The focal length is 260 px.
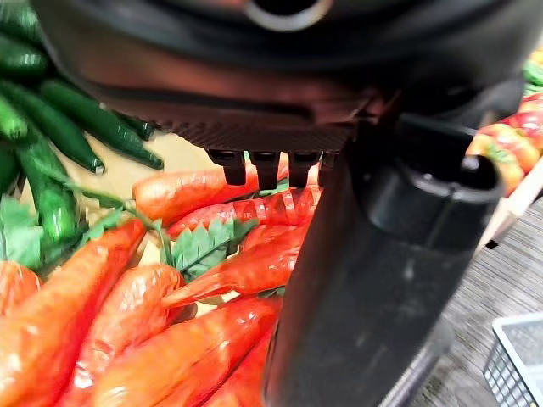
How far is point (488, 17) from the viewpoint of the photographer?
0.129 feet

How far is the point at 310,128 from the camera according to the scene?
66mm

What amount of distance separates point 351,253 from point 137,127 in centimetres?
29.9

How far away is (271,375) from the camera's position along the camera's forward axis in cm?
9.9

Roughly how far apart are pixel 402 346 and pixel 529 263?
1300 mm

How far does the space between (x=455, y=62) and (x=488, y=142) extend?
307 millimetres

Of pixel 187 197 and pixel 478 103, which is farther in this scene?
pixel 187 197

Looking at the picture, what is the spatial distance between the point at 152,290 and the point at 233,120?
12.6cm

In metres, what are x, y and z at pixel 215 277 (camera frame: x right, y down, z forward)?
(-0.044, 0.040, 0.161)

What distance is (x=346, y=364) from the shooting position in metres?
0.08

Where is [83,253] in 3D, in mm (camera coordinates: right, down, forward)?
(-129, 25, 165)

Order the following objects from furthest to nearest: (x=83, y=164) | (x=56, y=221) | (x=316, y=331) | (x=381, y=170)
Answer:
(x=83, y=164), (x=56, y=221), (x=316, y=331), (x=381, y=170)

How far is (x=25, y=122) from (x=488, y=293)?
1.19 metres

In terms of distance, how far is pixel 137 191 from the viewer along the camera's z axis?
20.7 cm

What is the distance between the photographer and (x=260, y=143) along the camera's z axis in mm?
84

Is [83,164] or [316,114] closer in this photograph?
[316,114]

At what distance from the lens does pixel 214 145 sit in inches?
3.47

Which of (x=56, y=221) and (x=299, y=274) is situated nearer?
(x=299, y=274)

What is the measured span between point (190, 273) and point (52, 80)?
0.916 ft

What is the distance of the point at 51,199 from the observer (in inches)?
7.58

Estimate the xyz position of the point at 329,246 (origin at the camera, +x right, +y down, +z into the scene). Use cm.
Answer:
(1.1, 0.8, 6.1)

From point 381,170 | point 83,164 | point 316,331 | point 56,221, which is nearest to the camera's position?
point 381,170

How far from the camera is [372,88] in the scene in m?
0.05
